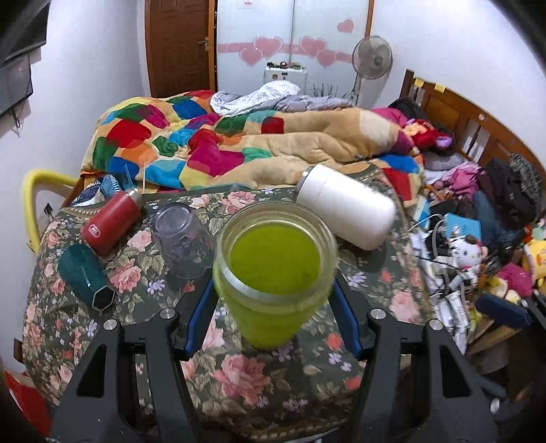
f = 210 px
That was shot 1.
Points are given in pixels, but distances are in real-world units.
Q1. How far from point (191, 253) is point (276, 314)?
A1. 18.3 centimeters.

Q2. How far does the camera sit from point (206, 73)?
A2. 201.8 centimeters.

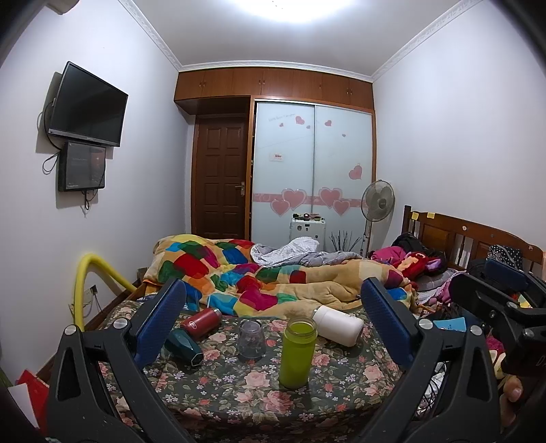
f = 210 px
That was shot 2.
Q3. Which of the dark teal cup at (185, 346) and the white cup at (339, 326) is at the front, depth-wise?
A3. The dark teal cup.

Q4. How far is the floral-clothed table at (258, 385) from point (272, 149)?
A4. 231.8 centimeters.

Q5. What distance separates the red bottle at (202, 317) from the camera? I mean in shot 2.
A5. 51.1 centimeters.

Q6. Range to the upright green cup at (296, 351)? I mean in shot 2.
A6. 31.7 centimeters.

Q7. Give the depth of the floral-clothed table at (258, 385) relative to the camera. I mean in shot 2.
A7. 35.1 centimeters.

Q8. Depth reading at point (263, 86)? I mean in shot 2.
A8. 216.7 centimeters.

